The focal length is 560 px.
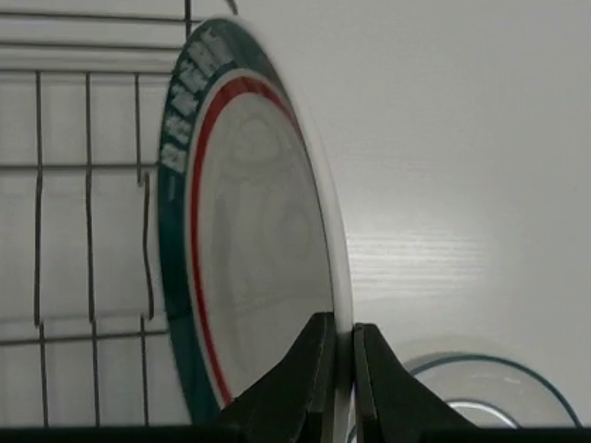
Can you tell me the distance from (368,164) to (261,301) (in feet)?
0.75

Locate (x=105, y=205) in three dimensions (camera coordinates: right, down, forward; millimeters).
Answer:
(-127, -10, 387)

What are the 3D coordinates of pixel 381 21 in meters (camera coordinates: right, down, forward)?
(0.065, -0.150, 0.419)

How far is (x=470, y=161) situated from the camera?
1.368 feet

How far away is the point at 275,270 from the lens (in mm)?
190

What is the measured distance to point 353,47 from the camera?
41.5 cm

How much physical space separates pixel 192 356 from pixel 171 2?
0.863 ft

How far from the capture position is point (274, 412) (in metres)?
0.08

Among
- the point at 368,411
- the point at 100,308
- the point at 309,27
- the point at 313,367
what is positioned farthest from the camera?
the point at 309,27

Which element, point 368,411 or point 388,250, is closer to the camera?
point 368,411

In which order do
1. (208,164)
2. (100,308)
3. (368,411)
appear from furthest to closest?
(100,308) → (208,164) → (368,411)

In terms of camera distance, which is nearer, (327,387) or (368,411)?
(368,411)

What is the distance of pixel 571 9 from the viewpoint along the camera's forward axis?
438mm

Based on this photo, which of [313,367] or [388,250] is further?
[388,250]

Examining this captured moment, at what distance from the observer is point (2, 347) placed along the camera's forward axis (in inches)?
14.61

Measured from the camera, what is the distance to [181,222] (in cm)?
25.4

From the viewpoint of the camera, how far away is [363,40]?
0.42 metres

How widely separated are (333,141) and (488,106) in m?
0.13

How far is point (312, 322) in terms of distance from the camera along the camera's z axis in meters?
0.14

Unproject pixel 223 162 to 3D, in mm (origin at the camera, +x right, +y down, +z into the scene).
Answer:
(-27, -22, 216)

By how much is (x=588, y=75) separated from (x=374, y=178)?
0.20 meters

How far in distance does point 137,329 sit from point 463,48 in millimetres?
316

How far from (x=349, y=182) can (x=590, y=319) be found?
0.22 metres
